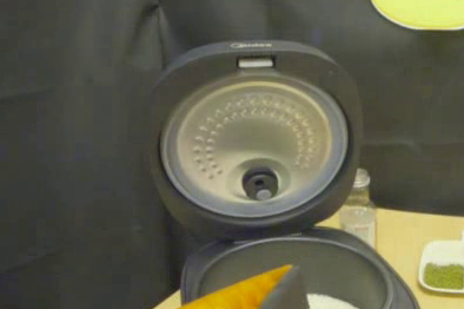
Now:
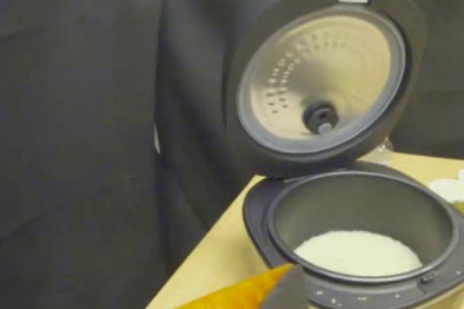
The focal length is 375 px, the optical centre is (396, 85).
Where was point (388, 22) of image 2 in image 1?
[307, 84]
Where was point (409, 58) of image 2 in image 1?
[348, 118]
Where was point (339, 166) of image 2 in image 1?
[291, 231]
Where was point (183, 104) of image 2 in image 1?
hidden
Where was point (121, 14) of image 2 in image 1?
[124, 76]
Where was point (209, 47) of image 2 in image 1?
hidden
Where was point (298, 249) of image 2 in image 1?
out of view
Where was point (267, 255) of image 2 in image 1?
out of view
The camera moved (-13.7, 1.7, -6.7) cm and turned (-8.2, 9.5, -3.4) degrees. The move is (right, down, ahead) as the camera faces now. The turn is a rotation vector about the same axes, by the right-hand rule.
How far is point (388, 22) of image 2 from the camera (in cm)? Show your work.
In image 1: (307, 84)
Lens distortion: too large to triangulate
Estimated depth ≈ 41.3 cm
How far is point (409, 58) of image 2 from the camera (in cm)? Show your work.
In image 1: (348, 118)
Lens distortion: small
Without the rotation = (348, 118) rotated by (8.2, -9.5, 3.4) degrees = (283, 59)
Disparity in x = 283 - 409 = -126 px
Pixels from centre = 283 - 396 = -113 px
Depth = (focal length × move right - pixels from centre × move ahead) / disparity = (375 × (-13.7) - (-113) × (-6.7)) / (-126) = (-5137.5 - 757.1) / (-126) = -5894.6 / (-126) = 46.8 cm
